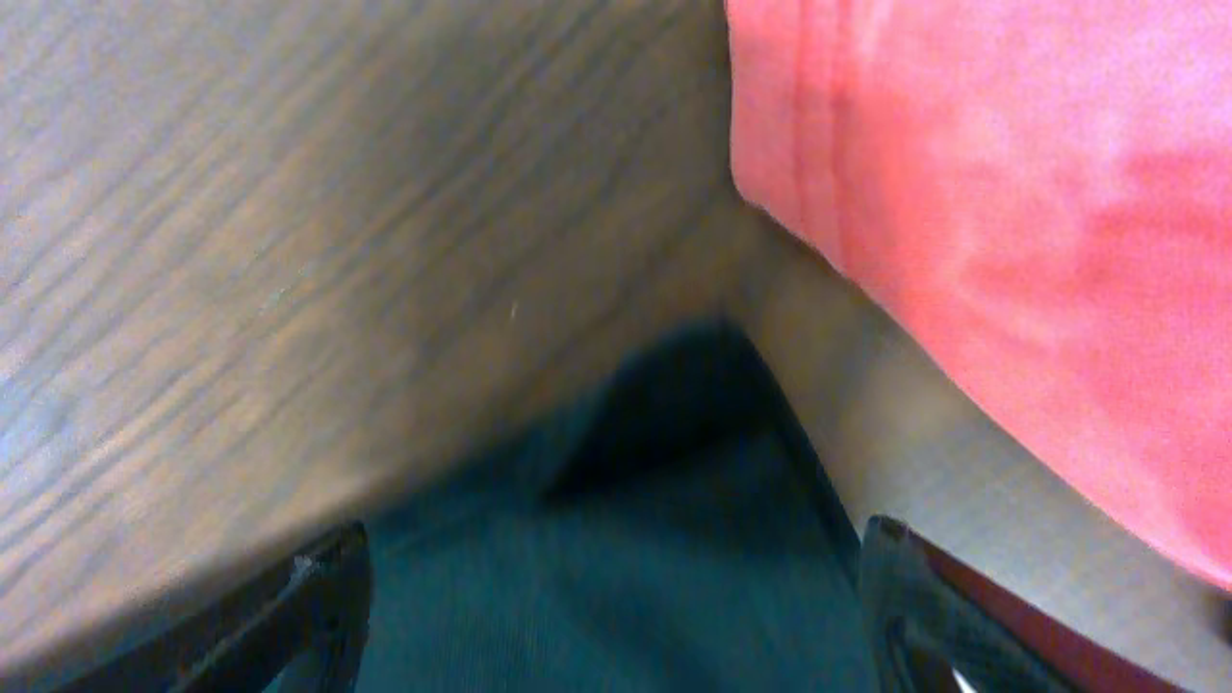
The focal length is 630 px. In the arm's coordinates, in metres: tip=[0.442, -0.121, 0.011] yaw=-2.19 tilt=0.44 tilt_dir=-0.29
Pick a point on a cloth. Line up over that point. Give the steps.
Cloth: pixel (982, 141)
Going straight down, the gripper lands at: (628, 525)
Offset right in the image ≈ 0.058 m
Offset up in the image ≈ 0.067 m
Image right, in the arm's axes = (cos(yaw), sin(yaw)) = (cos(-2.19), sin(-2.19)) = (-0.580, -0.814)
Image up, in the arm's axes = (-sin(yaw), cos(yaw)) = (0.814, -0.580)
Move = offset right × image right + offset up × image up = 0.058 × (-0.580, -0.814) + 0.067 × (0.814, -0.580) = (0.021, -0.086) m
Goal = tip + move = (0.442, -0.121) + (0.021, -0.086) = (0.463, -0.207) m
Distance to move = √(0.021² + (-0.086)²) = 0.089 m
Lined up already (within 0.02 m)? 0.089 ≥ 0.02, so no
